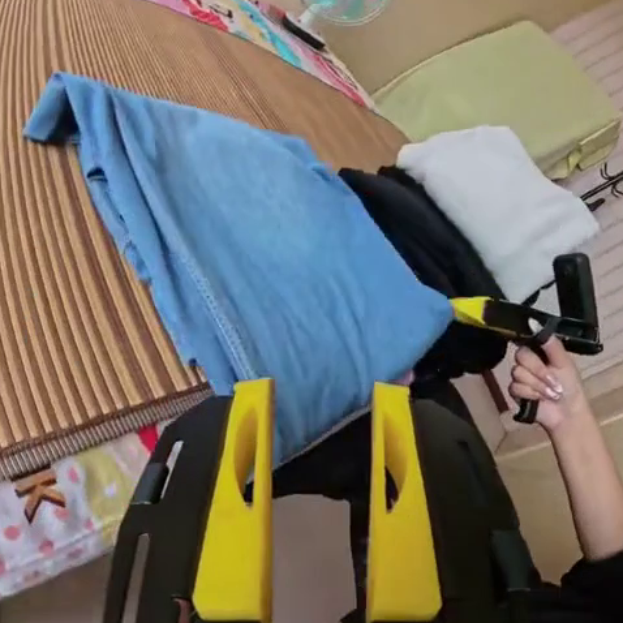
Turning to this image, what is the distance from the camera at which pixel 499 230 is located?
641 mm

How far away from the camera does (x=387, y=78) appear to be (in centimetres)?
192.4

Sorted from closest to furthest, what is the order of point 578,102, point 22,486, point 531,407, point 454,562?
point 454,562 < point 22,486 < point 531,407 < point 578,102

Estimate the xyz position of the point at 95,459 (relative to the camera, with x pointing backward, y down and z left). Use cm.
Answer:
(-19.1, 8.4, 13.4)

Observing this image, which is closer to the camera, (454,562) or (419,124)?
(454,562)

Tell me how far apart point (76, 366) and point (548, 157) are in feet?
7.44

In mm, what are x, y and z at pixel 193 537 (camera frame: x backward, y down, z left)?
(-65, 46, 26)

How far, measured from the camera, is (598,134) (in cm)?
155.7

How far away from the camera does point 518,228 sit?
0.64 m

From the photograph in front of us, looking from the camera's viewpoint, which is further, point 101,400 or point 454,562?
point 101,400

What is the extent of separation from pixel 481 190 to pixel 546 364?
41.7 centimetres

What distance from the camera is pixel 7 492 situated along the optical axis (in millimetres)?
144

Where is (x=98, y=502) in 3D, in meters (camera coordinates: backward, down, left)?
(-0.187, 0.112, 0.137)

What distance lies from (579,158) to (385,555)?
8.111 feet

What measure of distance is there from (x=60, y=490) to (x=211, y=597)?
0.18 meters

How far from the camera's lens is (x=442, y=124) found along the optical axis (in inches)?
73.76

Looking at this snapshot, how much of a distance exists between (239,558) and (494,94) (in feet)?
7.67

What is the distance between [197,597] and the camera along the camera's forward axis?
53 millimetres

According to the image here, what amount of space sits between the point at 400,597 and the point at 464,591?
1.3 cm

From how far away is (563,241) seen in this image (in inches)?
24.87

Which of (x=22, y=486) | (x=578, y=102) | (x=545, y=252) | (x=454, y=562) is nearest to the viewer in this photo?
(x=454, y=562)

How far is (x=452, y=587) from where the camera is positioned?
5.4 cm
